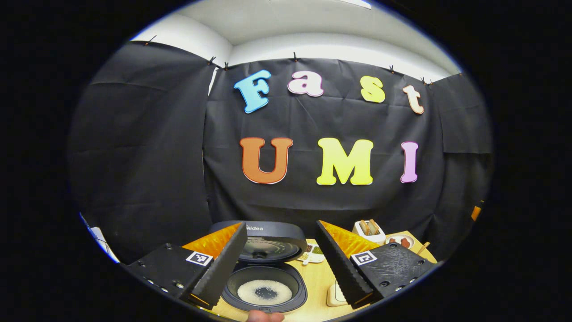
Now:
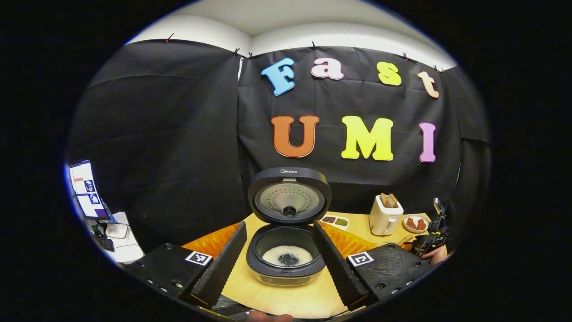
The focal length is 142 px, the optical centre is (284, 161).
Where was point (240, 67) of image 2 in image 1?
[213, 78]
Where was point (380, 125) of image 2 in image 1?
[359, 148]
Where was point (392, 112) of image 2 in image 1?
[373, 132]
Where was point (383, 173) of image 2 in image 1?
[361, 197]
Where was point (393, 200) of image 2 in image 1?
[373, 226]
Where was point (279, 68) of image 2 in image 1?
[254, 81]
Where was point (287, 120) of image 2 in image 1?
[257, 143]
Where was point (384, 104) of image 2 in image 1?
[364, 124]
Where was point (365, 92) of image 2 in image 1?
[345, 110]
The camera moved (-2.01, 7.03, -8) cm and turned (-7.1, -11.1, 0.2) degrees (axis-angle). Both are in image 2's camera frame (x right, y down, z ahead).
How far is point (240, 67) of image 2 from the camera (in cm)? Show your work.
In image 1: (213, 78)
Lens distortion: too large to triangulate
Estimated depth ≈ 88.0 cm
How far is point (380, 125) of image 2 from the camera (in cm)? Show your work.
In image 1: (359, 148)
Lens distortion: too large to triangulate
Estimated depth ≈ 69.3 cm
